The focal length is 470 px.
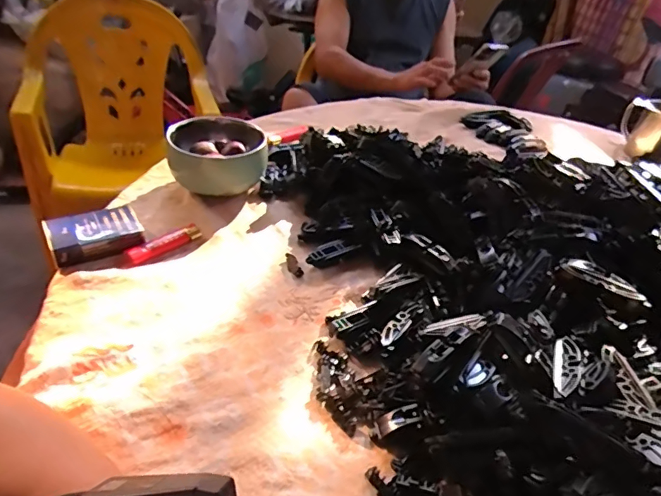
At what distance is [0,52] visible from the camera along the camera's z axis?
1.90 meters

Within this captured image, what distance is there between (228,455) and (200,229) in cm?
26.9

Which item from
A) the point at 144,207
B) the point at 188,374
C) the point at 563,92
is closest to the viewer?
the point at 188,374

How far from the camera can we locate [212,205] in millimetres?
568

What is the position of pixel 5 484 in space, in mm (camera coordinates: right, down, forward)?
(-169, 123, 238)

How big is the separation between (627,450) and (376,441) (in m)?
0.16

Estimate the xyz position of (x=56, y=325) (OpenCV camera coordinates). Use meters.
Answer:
(-0.236, 0.067, 0.396)

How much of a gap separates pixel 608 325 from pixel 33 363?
0.49 meters

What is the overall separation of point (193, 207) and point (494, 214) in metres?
0.35

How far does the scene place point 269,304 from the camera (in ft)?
1.48

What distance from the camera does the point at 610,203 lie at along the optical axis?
536 millimetres

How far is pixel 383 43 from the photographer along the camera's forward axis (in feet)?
4.72

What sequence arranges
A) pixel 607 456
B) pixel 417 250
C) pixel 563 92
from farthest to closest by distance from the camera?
pixel 563 92, pixel 417 250, pixel 607 456

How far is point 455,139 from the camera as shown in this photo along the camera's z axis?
845 mm

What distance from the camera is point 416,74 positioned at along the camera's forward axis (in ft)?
4.12

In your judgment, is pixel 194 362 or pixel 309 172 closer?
pixel 194 362

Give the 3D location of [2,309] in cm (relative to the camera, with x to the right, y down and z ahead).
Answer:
(-103.1, 19.4, 143.7)

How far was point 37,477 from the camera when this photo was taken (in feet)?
0.80

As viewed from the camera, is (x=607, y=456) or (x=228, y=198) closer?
(x=607, y=456)

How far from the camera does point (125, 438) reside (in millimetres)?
324

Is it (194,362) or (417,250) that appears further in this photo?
(417,250)

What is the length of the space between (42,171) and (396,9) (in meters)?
1.14

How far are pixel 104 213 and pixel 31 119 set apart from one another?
923 mm
